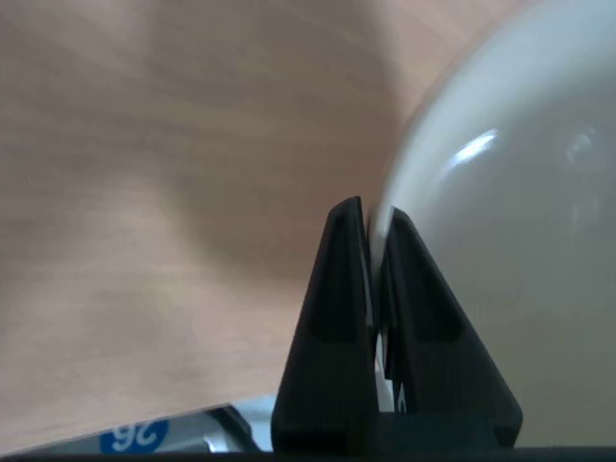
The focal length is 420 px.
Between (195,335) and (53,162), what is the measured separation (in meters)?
0.056

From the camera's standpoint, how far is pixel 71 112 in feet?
0.334

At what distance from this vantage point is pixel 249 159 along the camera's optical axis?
0.133 m

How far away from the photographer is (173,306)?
11.5cm

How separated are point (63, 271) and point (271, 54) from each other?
91 mm

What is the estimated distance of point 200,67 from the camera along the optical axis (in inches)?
4.88

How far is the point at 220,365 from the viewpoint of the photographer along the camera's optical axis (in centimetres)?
12.4

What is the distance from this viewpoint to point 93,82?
10.5cm

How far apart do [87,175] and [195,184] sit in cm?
2.7

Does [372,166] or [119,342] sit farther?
[372,166]

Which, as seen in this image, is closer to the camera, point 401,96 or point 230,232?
point 230,232

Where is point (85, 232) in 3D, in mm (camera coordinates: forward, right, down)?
(102, -53, 0)

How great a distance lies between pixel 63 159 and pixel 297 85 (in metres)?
0.078

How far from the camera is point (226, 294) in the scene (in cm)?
12.6

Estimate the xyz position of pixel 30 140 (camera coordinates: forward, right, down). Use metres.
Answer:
(0.096, -0.061, -0.020)

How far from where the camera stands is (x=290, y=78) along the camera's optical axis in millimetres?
145

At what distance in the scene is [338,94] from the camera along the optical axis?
6.28 inches

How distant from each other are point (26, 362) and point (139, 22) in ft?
0.285

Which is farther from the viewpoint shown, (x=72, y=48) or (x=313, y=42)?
(x=313, y=42)

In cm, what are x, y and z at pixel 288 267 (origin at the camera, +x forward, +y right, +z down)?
(14.1, -0.6, 1.2)

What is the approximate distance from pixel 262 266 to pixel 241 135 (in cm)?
4.1
